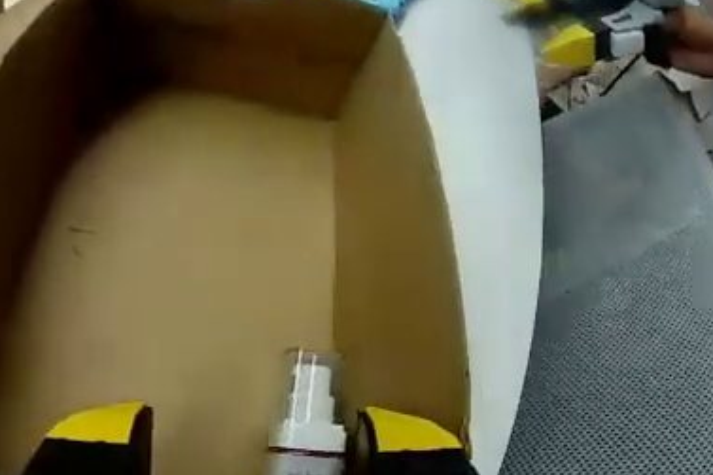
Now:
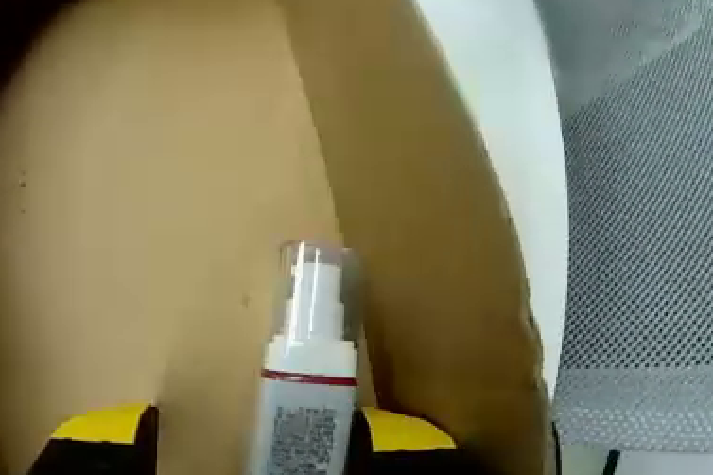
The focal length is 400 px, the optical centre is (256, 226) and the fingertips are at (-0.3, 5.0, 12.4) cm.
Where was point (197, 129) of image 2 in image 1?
[244, 240]
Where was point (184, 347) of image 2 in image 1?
[186, 408]
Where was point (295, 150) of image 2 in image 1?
[315, 281]
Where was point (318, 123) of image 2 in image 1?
[339, 266]
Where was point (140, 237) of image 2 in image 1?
[175, 311]
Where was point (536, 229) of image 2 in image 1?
[488, 388]
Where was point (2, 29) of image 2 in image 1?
[108, 81]
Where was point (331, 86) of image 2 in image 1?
[360, 242]
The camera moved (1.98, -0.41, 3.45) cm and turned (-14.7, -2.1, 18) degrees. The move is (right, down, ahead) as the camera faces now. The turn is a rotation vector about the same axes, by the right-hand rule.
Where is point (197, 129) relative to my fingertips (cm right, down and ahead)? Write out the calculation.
In image 1: (244, 240)
Lens distortion: small
Corrected for the turn = (244, 240) rotated by (14.7, 2.1, -18) degrees = (247, 138)
Parallax in x = 247 - 197 = 50 px
Pixels from centre = 247 - 256 = -9 px
Depth = (focal length · move right - pixels from centre · move ahead) / parallax = (400 · 1.98 - (-9) · 3.45) / 50 = (792 - (-31.05)) / 50 = 823.05 / 50 = 16.5 cm
Right of the camera = (x - centre x) · depth / focal length = (197 - 256) · 16.5 / 400 = -2.4 cm
Down from the camera = (y - centre y) · depth / focal length = (129 - 226) · 16.5 / 400 = -4.0 cm
From the fingertips = (right, down, depth) - fingertips = (-2.4, -4.0, 16.5) - (-0.3, 5.0, 12.4) = (-2.1, -9.0, 4.1) cm
Between the fingers? no
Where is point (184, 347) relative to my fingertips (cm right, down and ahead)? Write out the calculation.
In image 1: (186, 408)
Lens distortion: noticeable, but triangulation still works here
Corrected for the turn = (186, 408) rotated by (14.7, 2.1, -18) degrees = (245, 305)
Parallax in x = 245 - 184 = 61 px
Pixels from centre = 245 - 256 = -11 px
Depth = (focal length · move right - pixels from centre · move ahead) / parallax = (400 · 1.98 - (-11) · 3.45) / 61 = (792 - (-37.95)) / 61 = 829.95 / 61 = 13.6 cm
Right of the camera ≈ -2.5 cm
Down from the camera ≈ 4.3 cm
From the fingertips = (right, down, depth) - fingertips = (-2.5, 4.3, 13.6) - (-0.3, 5.0, 12.4) = (-2.2, -0.7, 1.2) cm
Between the fingers? maybe
